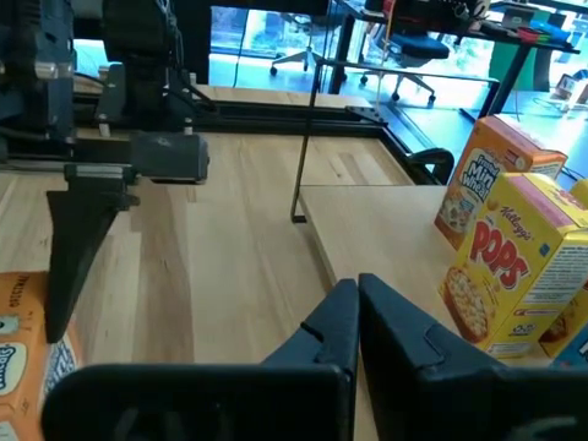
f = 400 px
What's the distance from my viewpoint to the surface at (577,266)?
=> 22.8cm
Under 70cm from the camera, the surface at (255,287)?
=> yes
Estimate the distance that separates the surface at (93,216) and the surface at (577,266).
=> 27.0cm
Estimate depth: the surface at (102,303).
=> 33.9cm
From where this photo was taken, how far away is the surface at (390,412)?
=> 7.2cm
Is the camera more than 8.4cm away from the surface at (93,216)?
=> yes
